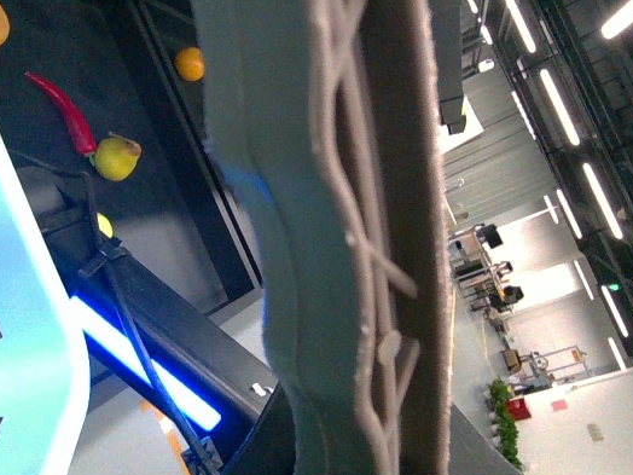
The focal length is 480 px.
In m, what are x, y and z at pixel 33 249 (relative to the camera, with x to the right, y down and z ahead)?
(-0.131, 0.006, 0.216)

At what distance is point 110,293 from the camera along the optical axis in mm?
284

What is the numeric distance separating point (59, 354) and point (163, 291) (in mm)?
95

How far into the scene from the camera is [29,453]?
0.199 m

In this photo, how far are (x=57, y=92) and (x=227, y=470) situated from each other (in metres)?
0.827

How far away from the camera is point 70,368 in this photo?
0.733 feet

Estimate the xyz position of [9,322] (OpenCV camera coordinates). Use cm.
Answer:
(-14.7, 4.1, 22.4)

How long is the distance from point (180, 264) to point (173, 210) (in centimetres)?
11.8

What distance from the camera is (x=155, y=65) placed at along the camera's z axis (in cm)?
98.9

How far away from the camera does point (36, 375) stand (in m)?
0.225

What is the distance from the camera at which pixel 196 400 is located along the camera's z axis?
0.290m

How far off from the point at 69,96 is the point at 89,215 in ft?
2.025

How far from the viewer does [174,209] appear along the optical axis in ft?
3.103

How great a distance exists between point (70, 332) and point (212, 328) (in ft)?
0.356

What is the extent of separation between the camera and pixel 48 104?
741mm

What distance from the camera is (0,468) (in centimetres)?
19.6

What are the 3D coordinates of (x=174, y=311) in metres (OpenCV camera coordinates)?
(-0.092, 0.048, 0.310)
